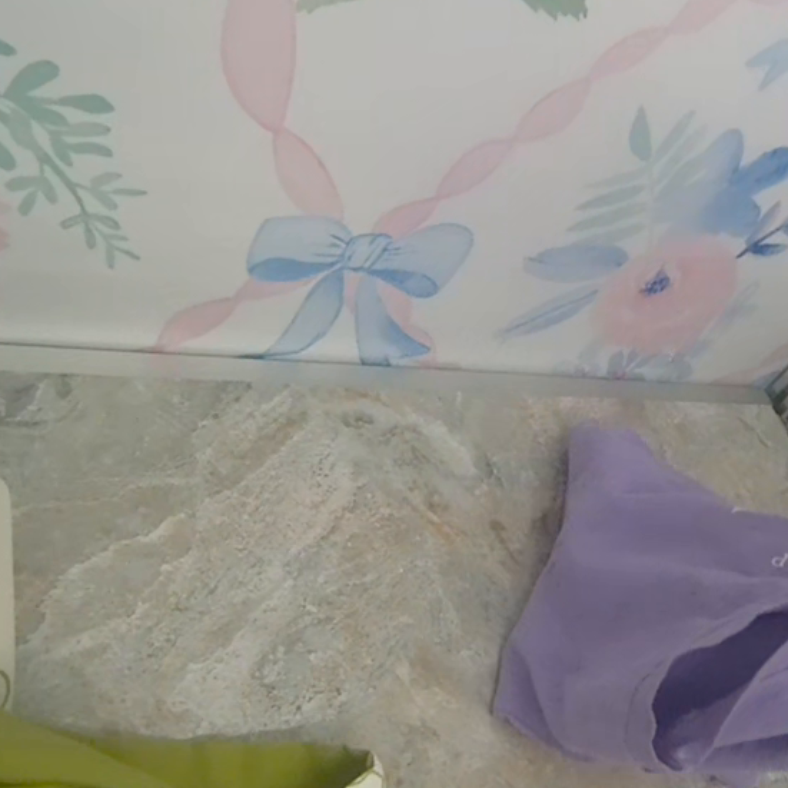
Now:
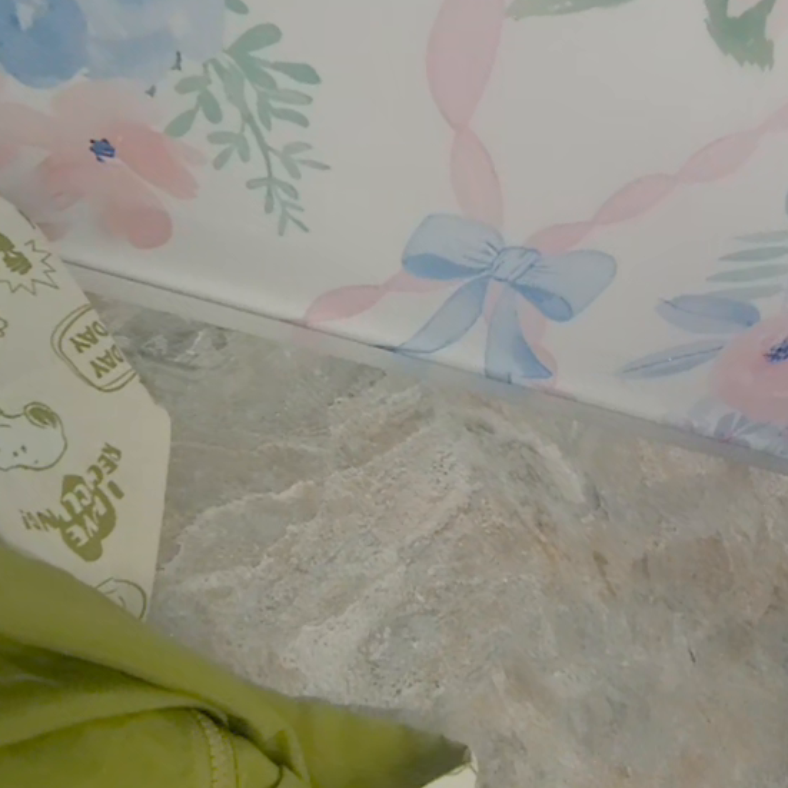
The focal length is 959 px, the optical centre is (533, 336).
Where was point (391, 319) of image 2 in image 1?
[250, 328]
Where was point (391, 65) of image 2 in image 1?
[186, 80]
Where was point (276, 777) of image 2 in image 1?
out of view
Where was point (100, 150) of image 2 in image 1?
out of view
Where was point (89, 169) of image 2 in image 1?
out of view
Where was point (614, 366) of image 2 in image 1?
[491, 330]
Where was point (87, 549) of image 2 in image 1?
out of view
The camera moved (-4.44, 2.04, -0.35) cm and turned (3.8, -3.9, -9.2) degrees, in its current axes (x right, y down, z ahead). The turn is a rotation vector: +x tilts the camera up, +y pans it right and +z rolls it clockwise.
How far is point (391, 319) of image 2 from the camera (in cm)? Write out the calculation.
Match in image 1: (250, 328)
Lens distortion: small
With the camera's turn undone = (250, 328) rotated by (-3.8, 3.9, 9.2) degrees = (319, 352)
Disparity in x = 319 - 391 = -72 px
Pixels from centre = 319 - 533 = -214 px
Depth = (focal length * move right - pixels from centre * move ahead) / disparity = (959 * (-4.44) - (-214) * (-0.35)) / (-72) = (-4257.96 - 74.9) / (-72) = -4332.86 / (-72) = 60.2 cm
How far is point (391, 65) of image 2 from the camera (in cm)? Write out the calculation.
Match in image 1: (186, 80)
Lens distortion: small, but non-square pixels can throw off triangulation
Depth: about 47.2 cm
